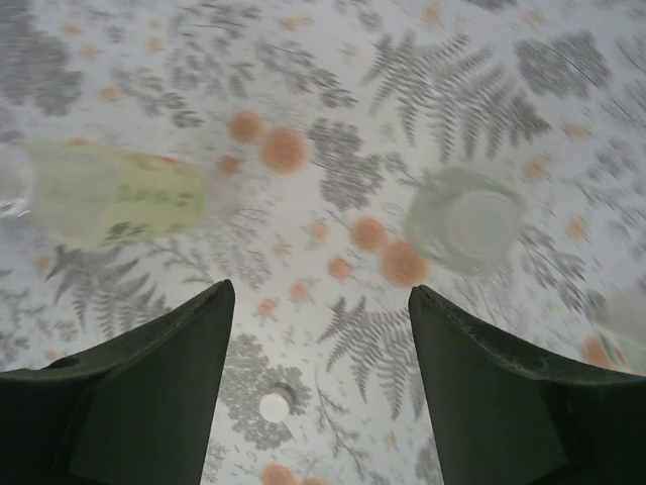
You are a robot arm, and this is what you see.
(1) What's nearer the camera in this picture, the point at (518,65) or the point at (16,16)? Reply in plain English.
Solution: For the point at (518,65) versus the point at (16,16), closer to the camera is the point at (518,65).
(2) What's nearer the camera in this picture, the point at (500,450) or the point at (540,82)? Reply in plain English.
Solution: For the point at (500,450) versus the point at (540,82), closer to the camera is the point at (500,450).
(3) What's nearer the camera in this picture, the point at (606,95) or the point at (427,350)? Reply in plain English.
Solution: For the point at (606,95) versus the point at (427,350), closer to the camera is the point at (427,350).
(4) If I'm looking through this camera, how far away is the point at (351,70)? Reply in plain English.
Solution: The estimated depth of the point at (351,70) from the camera is 34.2 cm.
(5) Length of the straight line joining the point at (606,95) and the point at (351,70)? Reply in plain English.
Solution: The distance separating the point at (606,95) and the point at (351,70) is roughly 20.5 cm.
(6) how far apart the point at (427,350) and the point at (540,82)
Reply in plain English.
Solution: A string stretched from the point at (427,350) to the point at (540,82) would measure 29.0 cm.
